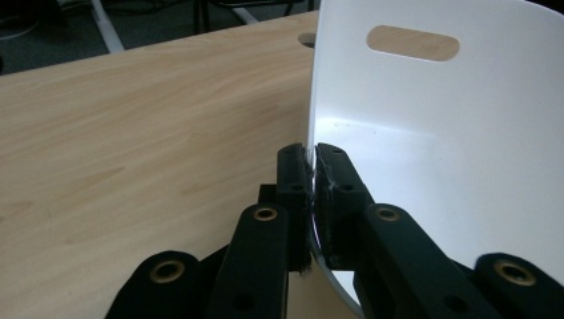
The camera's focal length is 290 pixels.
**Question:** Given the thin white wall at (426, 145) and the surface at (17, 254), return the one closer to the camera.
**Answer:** The surface at (17, 254) is in front.

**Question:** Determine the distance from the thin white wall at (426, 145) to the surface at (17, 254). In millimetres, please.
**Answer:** It comes to 355 mm.

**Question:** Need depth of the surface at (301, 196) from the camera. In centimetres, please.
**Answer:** Roughly 7.9 cm from the viewpoint.

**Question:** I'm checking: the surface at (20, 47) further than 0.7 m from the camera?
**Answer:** yes

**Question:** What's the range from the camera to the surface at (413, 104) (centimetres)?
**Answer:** Around 28.7 cm.

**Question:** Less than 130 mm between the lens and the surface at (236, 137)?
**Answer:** no

